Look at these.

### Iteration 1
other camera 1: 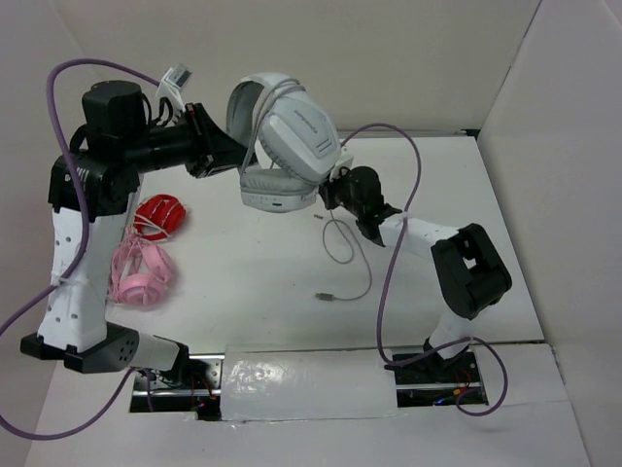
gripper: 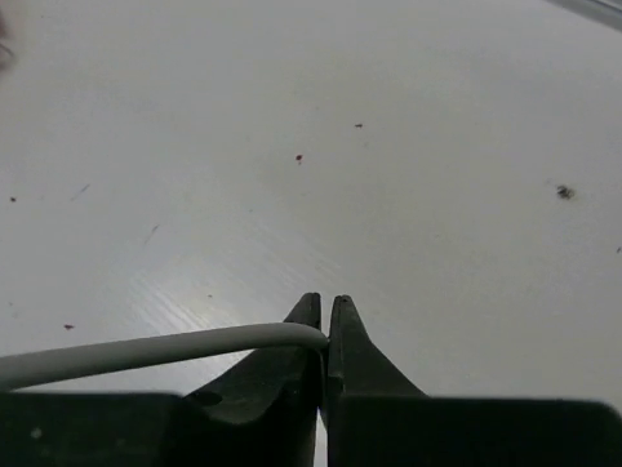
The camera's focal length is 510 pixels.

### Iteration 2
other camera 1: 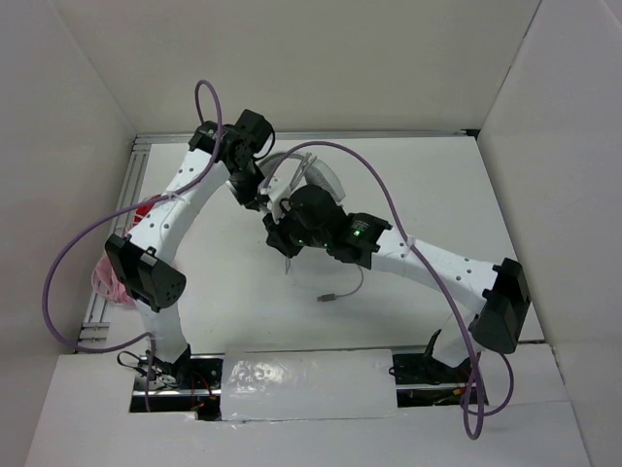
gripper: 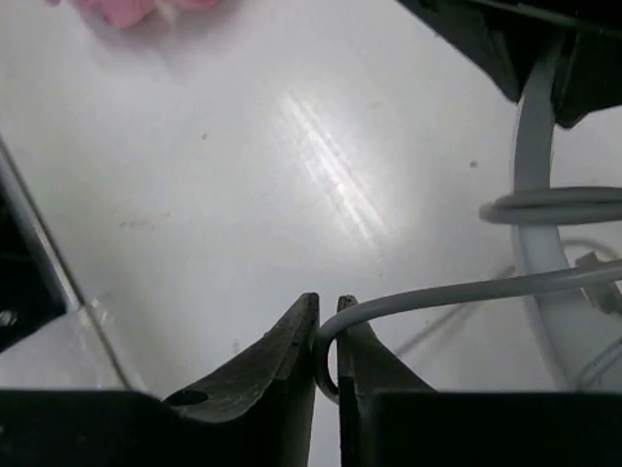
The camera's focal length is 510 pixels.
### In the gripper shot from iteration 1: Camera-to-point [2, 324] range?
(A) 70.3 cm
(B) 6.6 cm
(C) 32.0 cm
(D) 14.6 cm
(C) 32.0 cm

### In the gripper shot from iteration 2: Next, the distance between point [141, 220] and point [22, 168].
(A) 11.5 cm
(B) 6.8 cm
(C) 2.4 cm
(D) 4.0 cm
(A) 11.5 cm

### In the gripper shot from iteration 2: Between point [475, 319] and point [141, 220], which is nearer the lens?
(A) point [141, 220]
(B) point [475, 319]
(B) point [475, 319]

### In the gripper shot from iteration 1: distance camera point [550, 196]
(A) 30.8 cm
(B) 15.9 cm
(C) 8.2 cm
(A) 30.8 cm

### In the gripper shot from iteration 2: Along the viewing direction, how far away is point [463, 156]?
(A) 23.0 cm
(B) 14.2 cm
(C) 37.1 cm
(C) 37.1 cm

